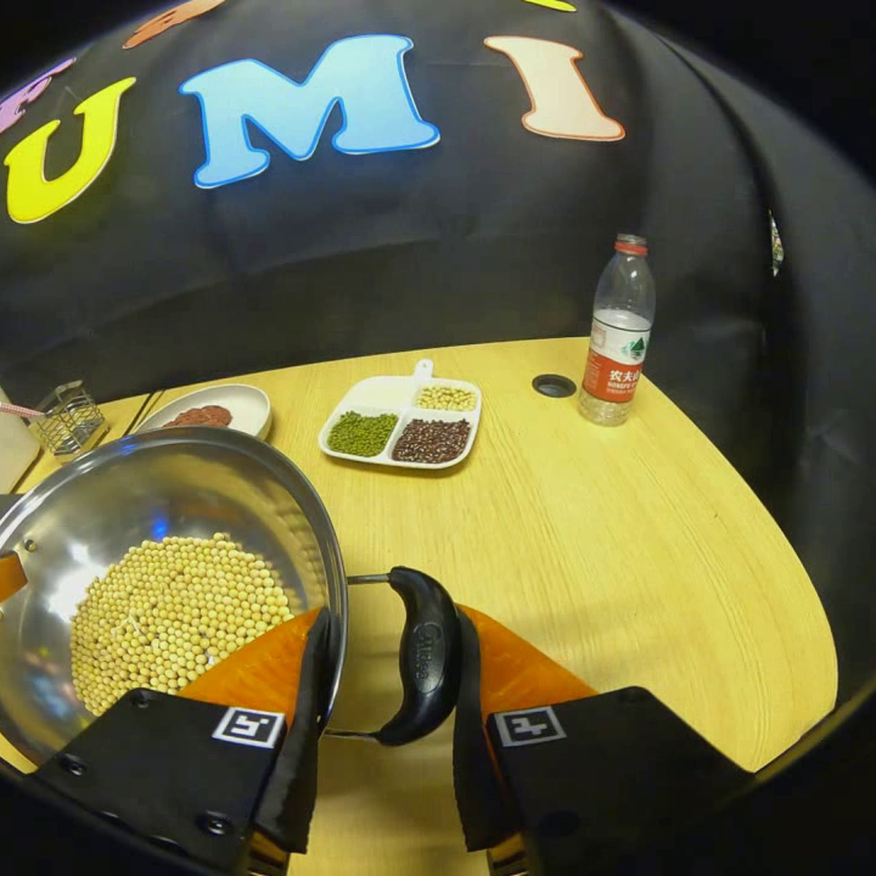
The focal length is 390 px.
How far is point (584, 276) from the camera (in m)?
0.506
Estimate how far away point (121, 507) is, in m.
0.241
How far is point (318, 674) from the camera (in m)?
0.095
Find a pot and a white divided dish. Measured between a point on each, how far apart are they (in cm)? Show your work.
Pot: pixel (191, 482), depth ≈ 23.9 cm
White divided dish: pixel (380, 393), depth ≈ 46.4 cm
Offset in the image plane ≈ 15.9 cm
Depth offset = 46.4 - 23.9 = 22.5 cm
Total distance = √(offset in the image plane² + depth offset²) = √(15.9² + 22.5²) = 27.6 cm
